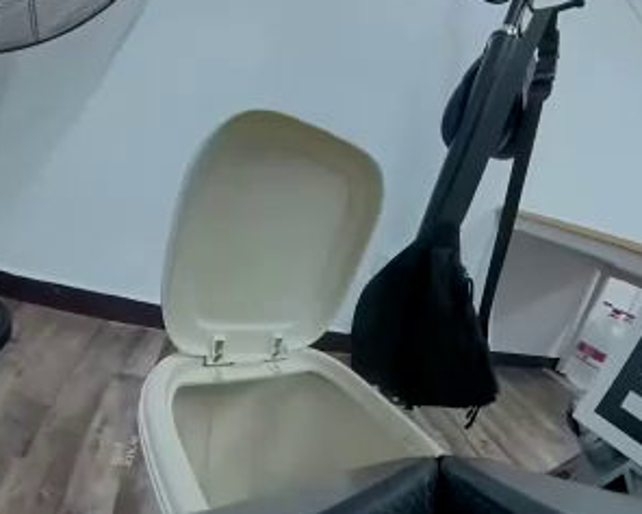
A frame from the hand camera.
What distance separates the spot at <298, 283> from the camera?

36.1 cm.

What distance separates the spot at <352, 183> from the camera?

33.1 cm.

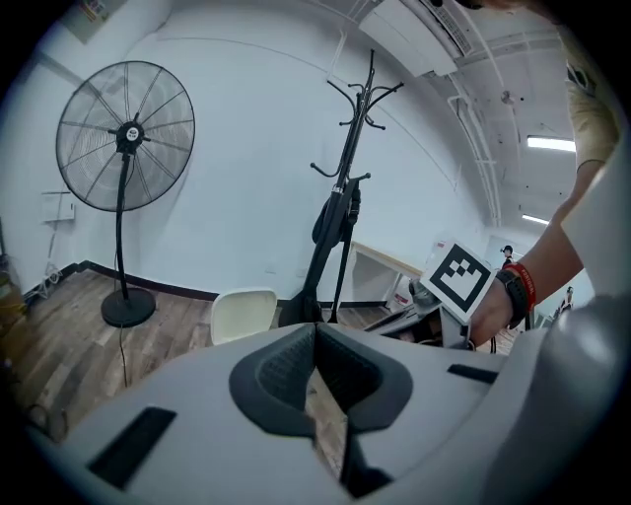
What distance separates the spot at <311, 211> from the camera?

122.0 cm.

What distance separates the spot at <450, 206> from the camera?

210.4 cm.

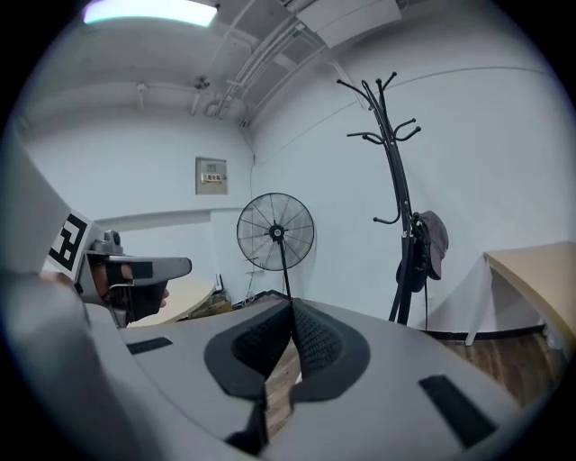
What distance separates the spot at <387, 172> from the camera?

93.3 cm.

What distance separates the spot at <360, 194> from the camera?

112.7 cm.

